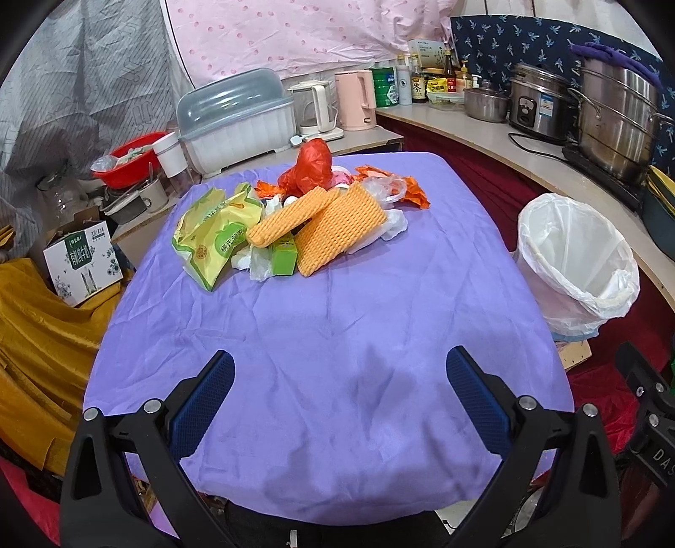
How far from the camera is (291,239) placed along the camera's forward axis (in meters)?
0.341

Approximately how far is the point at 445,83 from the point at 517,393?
1.222 metres

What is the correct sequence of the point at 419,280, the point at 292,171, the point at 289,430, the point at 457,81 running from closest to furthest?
the point at 289,430
the point at 419,280
the point at 292,171
the point at 457,81

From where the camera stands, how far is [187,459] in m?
0.184

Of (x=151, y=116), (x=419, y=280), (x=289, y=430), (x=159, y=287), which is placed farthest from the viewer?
(x=151, y=116)

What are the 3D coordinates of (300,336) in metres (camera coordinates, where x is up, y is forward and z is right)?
(-0.069, 0.280, -0.043)

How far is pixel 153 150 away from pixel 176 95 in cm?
31.4

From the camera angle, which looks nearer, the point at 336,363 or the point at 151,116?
the point at 336,363

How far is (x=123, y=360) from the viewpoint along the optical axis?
0.889 ft

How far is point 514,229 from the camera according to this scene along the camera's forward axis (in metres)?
0.634

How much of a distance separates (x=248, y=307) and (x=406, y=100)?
3.577 ft

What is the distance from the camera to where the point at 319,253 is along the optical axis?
0.329 meters

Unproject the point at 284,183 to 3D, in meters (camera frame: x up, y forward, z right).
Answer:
(0.169, 0.460, -0.101)

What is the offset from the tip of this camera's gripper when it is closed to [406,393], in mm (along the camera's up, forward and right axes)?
(-79, 93, 65)

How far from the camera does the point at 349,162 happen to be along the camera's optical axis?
1.937ft

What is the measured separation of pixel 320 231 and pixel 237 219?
0.388ft

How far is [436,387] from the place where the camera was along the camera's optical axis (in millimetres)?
223

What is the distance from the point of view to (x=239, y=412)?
223 millimetres

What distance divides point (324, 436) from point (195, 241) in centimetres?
28.9

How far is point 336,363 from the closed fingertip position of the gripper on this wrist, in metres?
0.136

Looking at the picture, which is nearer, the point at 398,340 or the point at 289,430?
the point at 289,430

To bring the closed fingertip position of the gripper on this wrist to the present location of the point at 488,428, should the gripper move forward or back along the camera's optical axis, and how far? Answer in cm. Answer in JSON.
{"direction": "back", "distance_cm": 6.5}

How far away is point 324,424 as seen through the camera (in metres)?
0.211

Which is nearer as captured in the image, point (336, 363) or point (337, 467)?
point (337, 467)

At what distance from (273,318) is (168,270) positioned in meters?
0.248

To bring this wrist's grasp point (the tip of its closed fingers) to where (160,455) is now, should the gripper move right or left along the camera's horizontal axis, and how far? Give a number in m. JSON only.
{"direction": "left", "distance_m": 0.047}

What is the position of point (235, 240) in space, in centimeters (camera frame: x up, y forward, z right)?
(4.6, 33.4, -14.2)
